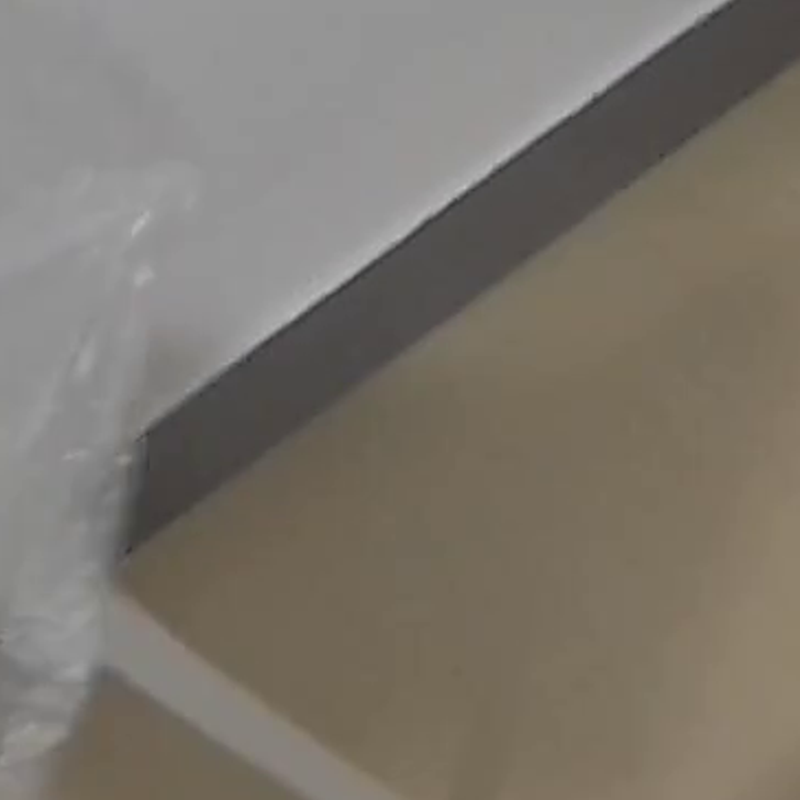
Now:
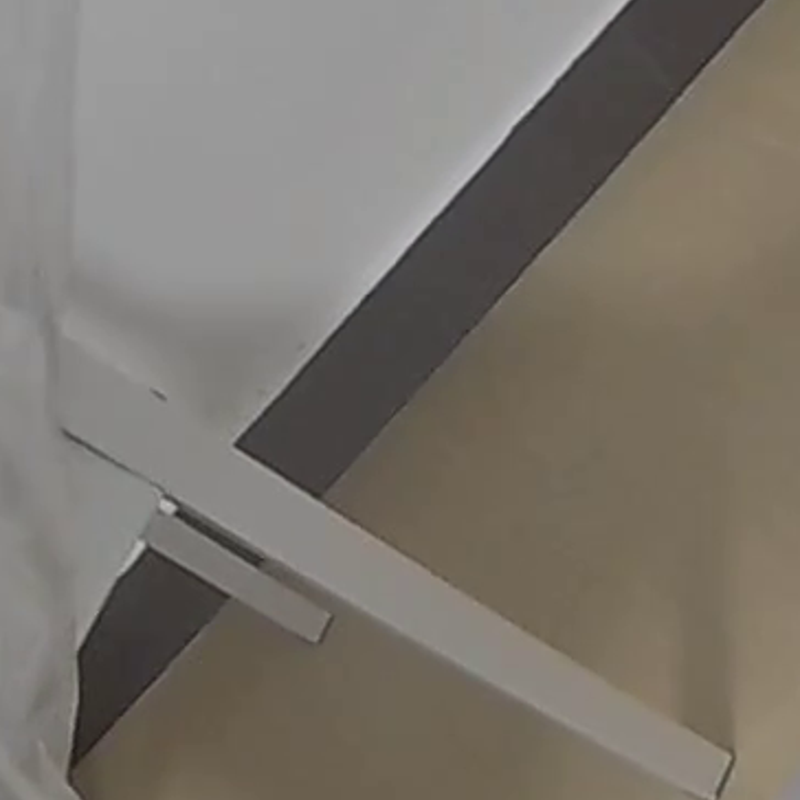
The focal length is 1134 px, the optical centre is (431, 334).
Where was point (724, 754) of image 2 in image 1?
out of view
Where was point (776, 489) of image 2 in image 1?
[578, 620]
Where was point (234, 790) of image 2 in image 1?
[54, 767]
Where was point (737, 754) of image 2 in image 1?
out of view
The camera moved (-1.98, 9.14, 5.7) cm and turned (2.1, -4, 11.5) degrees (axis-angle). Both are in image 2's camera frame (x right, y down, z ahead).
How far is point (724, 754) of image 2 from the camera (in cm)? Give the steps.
Same point in image 1: out of view, so can't triangulate
Depth ≈ 54.5 cm
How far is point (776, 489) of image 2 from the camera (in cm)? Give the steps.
Same point in image 1: (578, 620)
Lens distortion: too large to triangulate
Depth ≈ 63.4 cm
